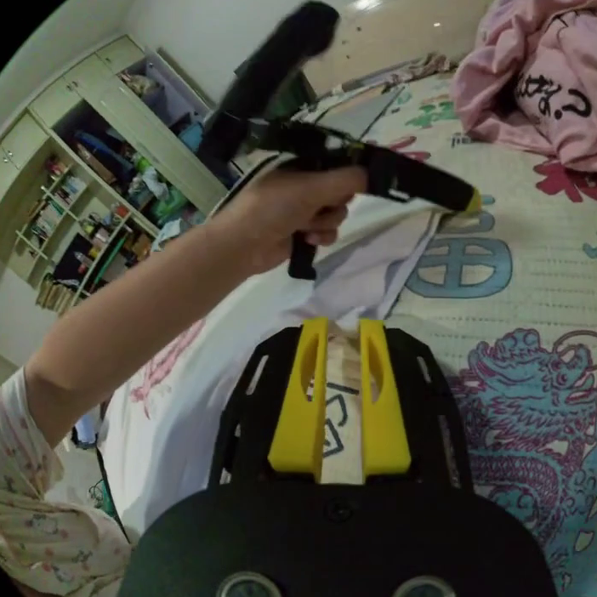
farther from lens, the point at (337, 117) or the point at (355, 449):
the point at (337, 117)
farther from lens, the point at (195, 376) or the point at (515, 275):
the point at (195, 376)
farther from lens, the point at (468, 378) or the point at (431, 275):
the point at (431, 275)
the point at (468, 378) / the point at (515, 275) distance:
5.0in
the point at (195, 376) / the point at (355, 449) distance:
14.2in
